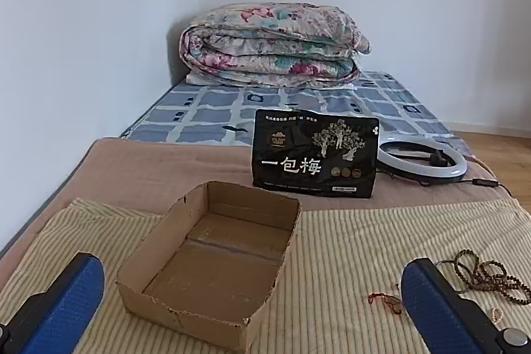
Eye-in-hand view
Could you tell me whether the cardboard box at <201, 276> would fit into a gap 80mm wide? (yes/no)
No
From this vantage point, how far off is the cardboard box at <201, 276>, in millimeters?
466mm
